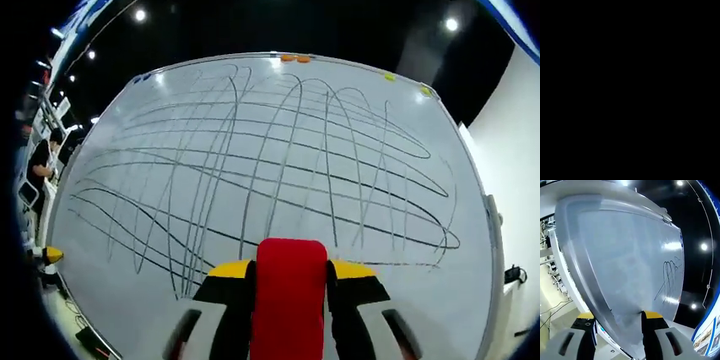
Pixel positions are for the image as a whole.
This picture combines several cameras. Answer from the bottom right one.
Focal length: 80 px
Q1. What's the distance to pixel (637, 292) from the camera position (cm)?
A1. 10.3 cm.

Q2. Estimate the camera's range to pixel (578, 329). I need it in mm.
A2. 46 mm, roughly.

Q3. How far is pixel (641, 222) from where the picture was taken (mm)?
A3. 99 mm, roughly.

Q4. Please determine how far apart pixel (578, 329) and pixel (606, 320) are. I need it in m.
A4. Roughly 0.031 m.

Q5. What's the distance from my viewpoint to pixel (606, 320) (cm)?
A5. That's 6.8 cm.

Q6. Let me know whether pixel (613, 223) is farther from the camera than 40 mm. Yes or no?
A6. yes

